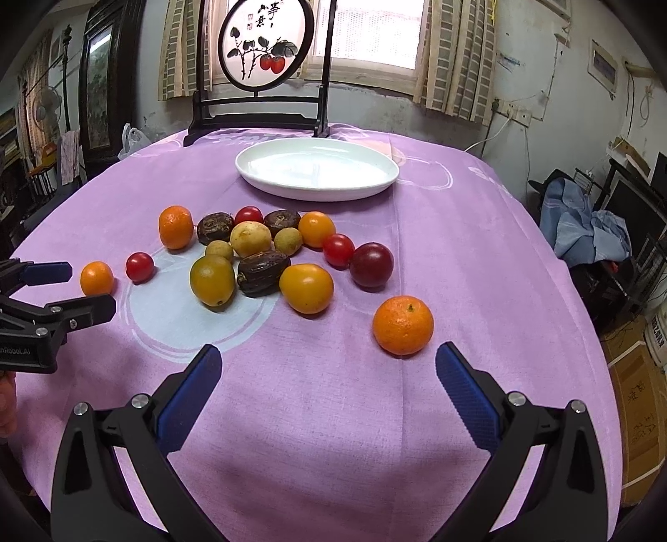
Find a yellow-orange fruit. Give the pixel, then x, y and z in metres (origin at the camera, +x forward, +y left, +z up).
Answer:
(307, 288), at (0.181, 0.017, -0.011)

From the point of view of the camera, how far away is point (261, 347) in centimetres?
17.1

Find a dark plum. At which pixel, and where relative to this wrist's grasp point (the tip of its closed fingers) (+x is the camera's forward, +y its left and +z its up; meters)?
[371, 265], offset (0.078, -0.032, 0.043)

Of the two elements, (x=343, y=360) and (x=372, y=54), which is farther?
(x=372, y=54)

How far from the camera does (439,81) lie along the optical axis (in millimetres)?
673

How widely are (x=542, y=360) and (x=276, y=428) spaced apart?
0.228 metres

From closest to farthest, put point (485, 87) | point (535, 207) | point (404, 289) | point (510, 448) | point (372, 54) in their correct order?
point (510, 448) < point (404, 289) < point (485, 87) < point (372, 54) < point (535, 207)

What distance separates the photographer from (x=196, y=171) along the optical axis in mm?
379

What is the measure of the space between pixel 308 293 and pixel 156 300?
0.139m

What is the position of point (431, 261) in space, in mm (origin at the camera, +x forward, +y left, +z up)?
(250, -104, 11)

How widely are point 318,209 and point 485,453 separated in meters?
0.304

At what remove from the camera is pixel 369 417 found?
13.8 centimetres

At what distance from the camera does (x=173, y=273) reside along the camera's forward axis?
0.214 m

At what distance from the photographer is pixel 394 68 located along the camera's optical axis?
85.2 centimetres

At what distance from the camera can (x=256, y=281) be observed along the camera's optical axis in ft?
0.637

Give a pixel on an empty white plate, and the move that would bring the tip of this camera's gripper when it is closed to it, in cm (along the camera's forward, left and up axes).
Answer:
[317,169], offset (27.4, 2.3, 20.8)

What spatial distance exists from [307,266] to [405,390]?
11.3 cm

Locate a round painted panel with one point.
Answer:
(267, 44)

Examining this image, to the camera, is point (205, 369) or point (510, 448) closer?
point (510, 448)

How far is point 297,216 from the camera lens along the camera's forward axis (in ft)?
0.870

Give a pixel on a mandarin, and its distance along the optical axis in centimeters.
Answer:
(402, 319), 16.4 centimeters

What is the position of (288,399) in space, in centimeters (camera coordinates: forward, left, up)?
(14.4, 2.6, -7.9)
